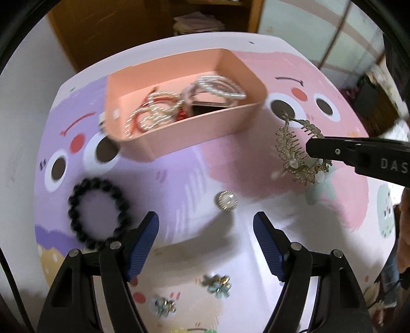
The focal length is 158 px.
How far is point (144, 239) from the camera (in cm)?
8.6
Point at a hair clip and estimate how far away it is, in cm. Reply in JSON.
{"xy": [290, 146], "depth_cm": 12.1}
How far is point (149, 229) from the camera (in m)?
0.10
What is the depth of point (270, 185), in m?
0.16
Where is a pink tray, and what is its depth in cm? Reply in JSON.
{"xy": [195, 128], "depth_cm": 14.3}
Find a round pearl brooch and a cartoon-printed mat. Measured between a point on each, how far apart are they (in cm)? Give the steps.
Round pearl brooch: pixel (227, 201), depth ≈ 15.3 cm
Cartoon-printed mat: pixel (179, 174), depth ≈ 16.2 cm
Gap across the image ≈ 5.4 cm
Depth gap = 16.2 − 15.3 = 0.9 cm
Total distance = √(gap across the image² + depth gap²) = √(5.4² + 0.9²) = 5.5 cm
